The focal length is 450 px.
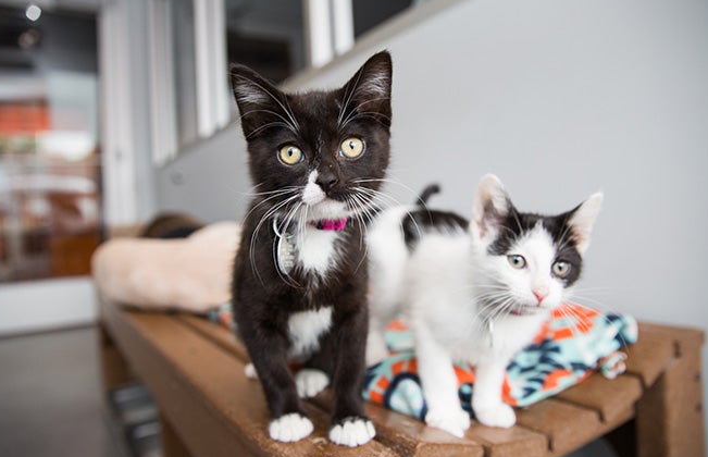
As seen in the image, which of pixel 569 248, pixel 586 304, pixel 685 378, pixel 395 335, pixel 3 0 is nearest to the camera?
pixel 569 248

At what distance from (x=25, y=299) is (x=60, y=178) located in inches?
36.5

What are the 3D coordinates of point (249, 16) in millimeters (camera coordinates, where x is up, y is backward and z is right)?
(1105, -2364, -546)

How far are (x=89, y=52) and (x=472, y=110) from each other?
3871mm

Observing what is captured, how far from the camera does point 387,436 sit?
53 centimetres

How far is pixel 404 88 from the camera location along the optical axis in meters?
0.52

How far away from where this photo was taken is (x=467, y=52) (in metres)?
0.85

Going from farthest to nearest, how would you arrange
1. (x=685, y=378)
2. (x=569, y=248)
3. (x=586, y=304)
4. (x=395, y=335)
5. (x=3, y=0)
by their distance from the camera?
(x=3, y=0) > (x=395, y=335) > (x=685, y=378) > (x=586, y=304) > (x=569, y=248)

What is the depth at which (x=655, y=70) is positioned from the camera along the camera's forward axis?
674 mm

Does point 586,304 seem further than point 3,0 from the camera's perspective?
No

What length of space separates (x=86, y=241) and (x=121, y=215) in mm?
318

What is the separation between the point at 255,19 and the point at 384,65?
2.18 metres

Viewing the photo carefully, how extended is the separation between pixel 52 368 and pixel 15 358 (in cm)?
41

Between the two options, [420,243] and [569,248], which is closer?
[569,248]

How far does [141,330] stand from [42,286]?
2.77m

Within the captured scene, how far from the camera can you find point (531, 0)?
0.80 m

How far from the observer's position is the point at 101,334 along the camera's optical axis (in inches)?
83.0

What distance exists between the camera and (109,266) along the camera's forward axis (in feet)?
5.16

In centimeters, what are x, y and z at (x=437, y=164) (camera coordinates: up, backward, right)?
(12, -85, 16)

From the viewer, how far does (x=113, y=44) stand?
368 cm

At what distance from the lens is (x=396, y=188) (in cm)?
60

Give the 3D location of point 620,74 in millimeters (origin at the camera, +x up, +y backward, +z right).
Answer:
(234, -695, 405)

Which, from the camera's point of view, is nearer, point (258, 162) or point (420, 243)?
point (258, 162)
